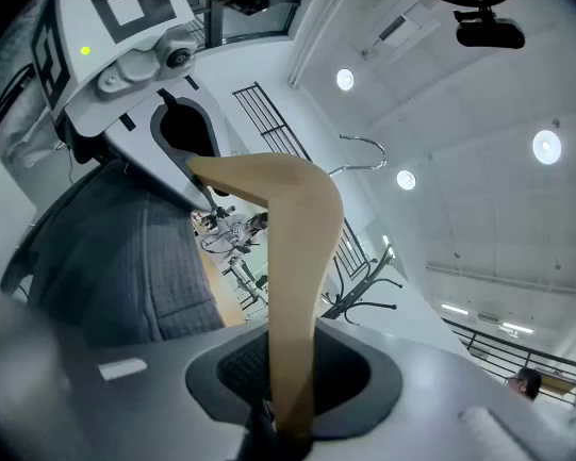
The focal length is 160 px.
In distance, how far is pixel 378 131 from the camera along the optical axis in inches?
144.10

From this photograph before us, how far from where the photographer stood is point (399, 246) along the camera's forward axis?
4.709 metres

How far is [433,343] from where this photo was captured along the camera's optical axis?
58.04 inches

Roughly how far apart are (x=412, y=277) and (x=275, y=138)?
651.2 cm

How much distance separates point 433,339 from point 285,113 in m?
6.031

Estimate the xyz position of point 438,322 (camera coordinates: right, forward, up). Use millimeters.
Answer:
(2387, 1709, -1451)

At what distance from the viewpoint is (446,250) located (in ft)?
11.596

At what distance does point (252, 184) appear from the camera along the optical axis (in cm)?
11.5

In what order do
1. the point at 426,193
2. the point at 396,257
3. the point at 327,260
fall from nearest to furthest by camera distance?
the point at 327,260, the point at 426,193, the point at 396,257

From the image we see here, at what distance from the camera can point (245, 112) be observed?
4.085 m

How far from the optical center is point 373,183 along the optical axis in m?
4.528

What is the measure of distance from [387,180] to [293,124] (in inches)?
125.40

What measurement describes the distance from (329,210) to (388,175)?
518.2 centimetres

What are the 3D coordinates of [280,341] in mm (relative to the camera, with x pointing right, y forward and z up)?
(-5, 77, -61)

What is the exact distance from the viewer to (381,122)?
136.81 inches

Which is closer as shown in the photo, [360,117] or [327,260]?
[327,260]

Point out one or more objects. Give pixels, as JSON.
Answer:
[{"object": "hook", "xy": [358, 167]}]

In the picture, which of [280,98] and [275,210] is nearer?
[275,210]
